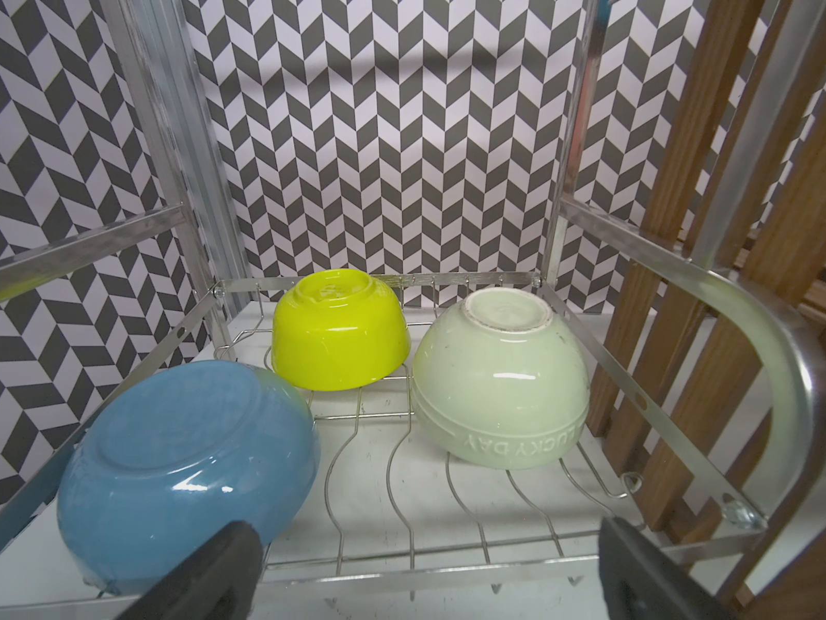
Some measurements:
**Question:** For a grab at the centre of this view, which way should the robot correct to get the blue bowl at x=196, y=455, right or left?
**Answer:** Left.

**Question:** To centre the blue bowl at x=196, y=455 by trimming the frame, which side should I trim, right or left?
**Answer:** Right.

